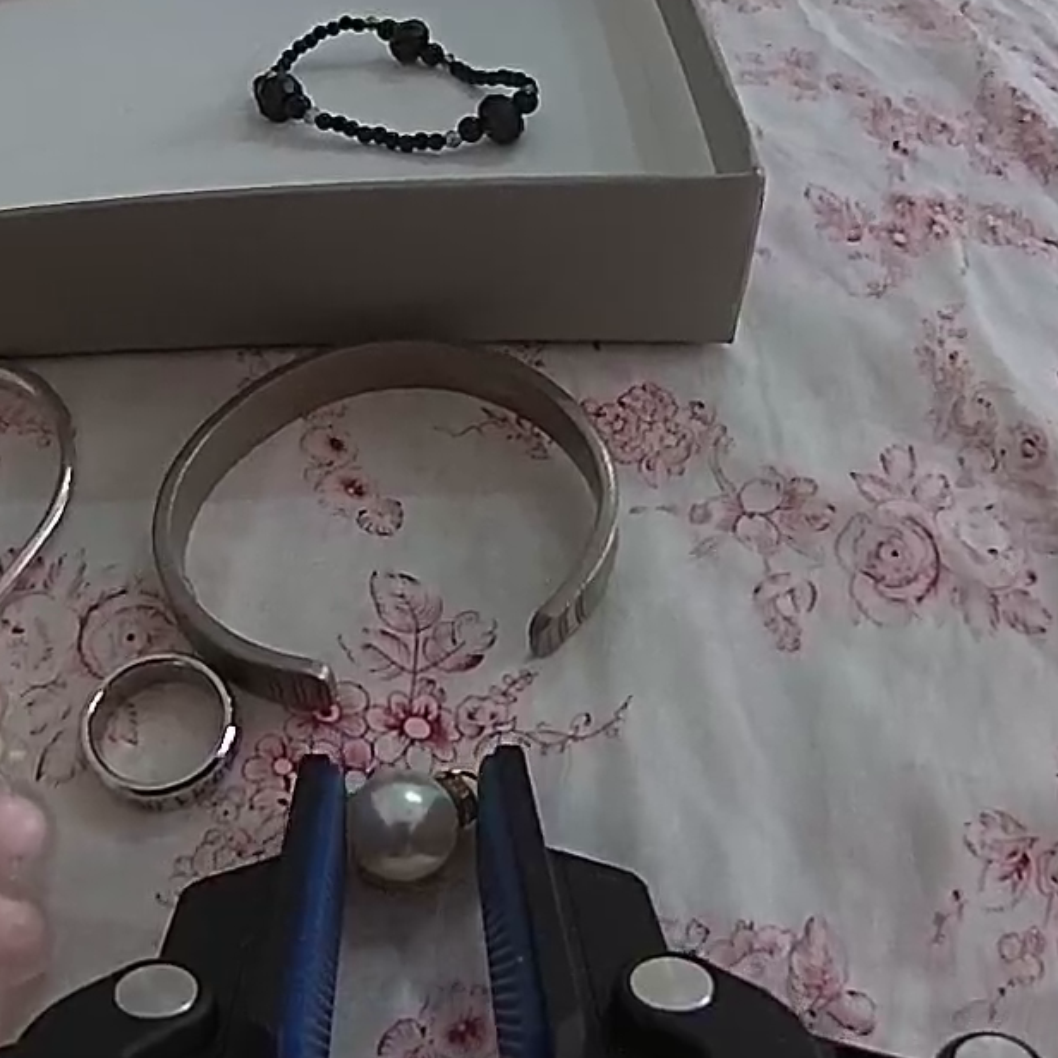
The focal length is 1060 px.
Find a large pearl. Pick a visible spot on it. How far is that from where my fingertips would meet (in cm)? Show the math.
Where the fingertips would meet: pixel (420, 811), depth ~ 12.9 cm
Large pearl: pixel (399, 818), depth ~ 12.0 cm
Ahead = object depth - fingertip depth = 12.0 - 12.9 = -0.9 cm
Right of the fingertips ~ -0.3 cm
Down from the fingertips ~ -0.2 cm
Total distance = sqrt(ahead**2 + right**2 + down**2) = sqrt((-0.9)**2 + (-0.3)**2 + (-0.2)**2) = 1.0 cm
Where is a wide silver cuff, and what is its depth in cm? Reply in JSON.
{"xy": [294, 392], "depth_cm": 17.4}
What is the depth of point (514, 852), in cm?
9.8
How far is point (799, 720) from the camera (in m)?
0.135
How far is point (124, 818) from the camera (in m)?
0.132
